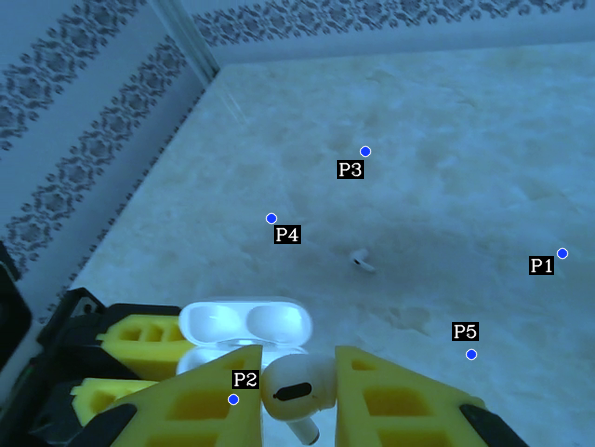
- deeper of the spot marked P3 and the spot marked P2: The spot marked P3
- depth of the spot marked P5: 33.3 cm
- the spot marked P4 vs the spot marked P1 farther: The spot marked P4
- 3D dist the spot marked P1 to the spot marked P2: 39.1 cm
